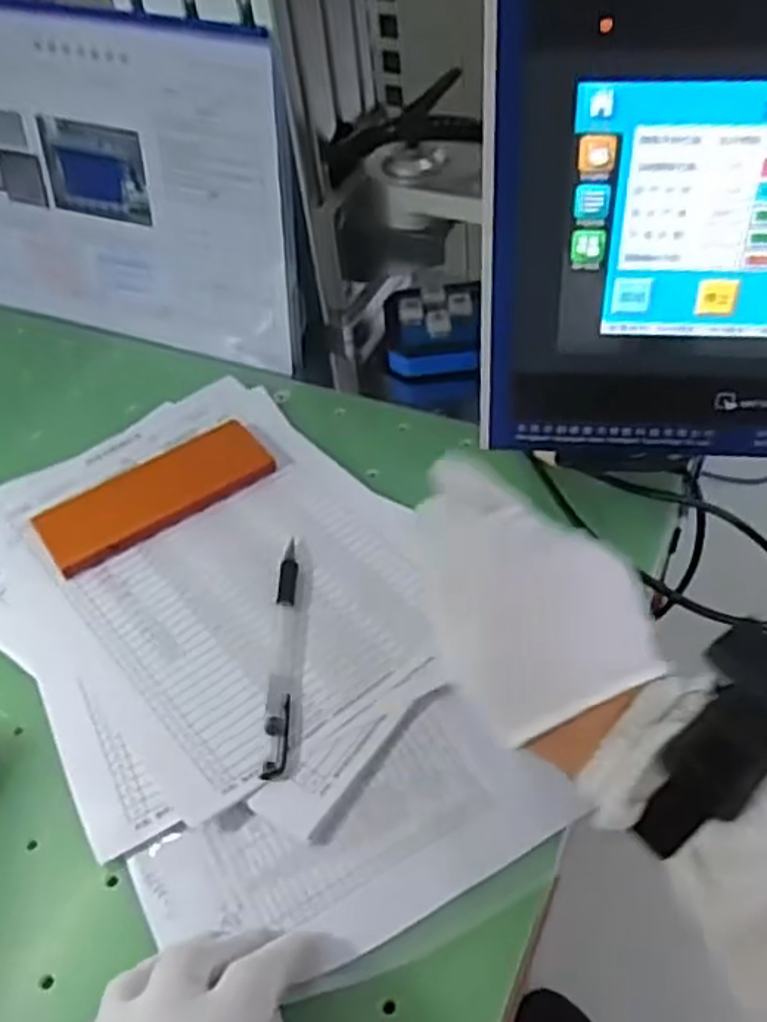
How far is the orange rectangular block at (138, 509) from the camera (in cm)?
55.8
